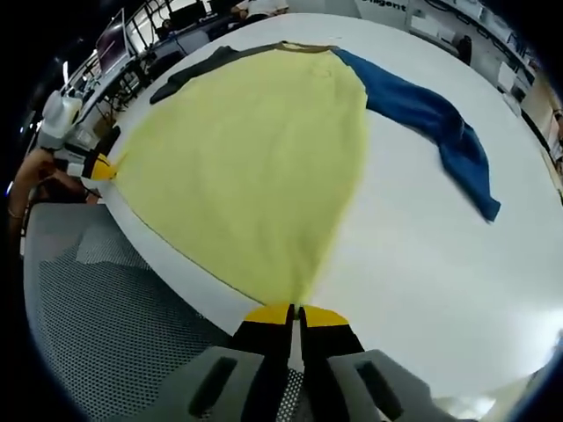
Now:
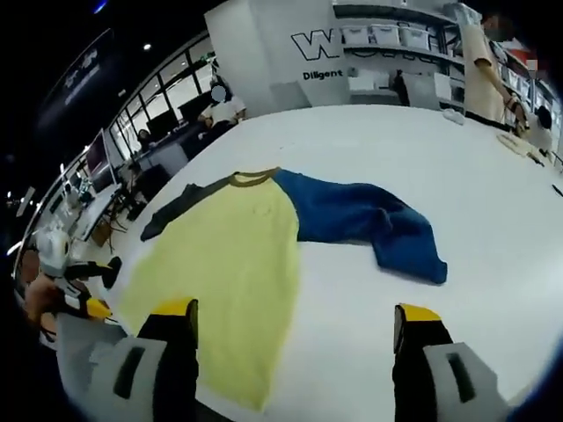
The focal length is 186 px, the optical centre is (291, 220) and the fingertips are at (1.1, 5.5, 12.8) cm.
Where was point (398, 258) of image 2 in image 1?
[460, 171]
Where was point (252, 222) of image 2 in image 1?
[307, 81]
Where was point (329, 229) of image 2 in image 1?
[398, 111]
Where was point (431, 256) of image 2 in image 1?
[486, 188]
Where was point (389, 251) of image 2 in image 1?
[454, 159]
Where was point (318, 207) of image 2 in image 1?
[386, 89]
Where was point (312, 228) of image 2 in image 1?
[381, 103]
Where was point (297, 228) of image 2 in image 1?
[366, 96]
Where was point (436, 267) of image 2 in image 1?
[489, 202]
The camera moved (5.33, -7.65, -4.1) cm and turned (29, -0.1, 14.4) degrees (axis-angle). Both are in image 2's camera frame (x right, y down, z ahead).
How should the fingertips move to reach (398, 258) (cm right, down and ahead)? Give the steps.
Match in image 1: (460, 171)
Lens distortion: too large to triangulate
Depth ≈ 20.3 cm
Right of the camera ≈ 13.4 cm
Down from the camera ≈ 4.8 cm
Offset = (right, down, depth) - fingertips = (13.4, 4.8, 20.3) - (1.1, 5.5, 12.8) = (12.3, -0.7, 7.5) cm
Between the fingers? no
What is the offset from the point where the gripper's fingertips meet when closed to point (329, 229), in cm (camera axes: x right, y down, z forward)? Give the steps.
Match in image 1: (398, 111)
Lens distortion: too large to triangulate
Depth ≈ 26.4 cm
Right of the camera = (x - centre x) * depth / focal length = (329 - 291) * 26.4 / 186 = 5.4 cm
Down from the camera = (y - centre y) * depth / focal length = (229 - 220) * 26.4 / 186 = 1.3 cm
Offset = (right, down, depth) - fingertips = (5.4, 1.3, 26.4) - (1.1, 5.5, 12.8) = (4.3, -4.2, 13.6) cm
Between the fingers? no
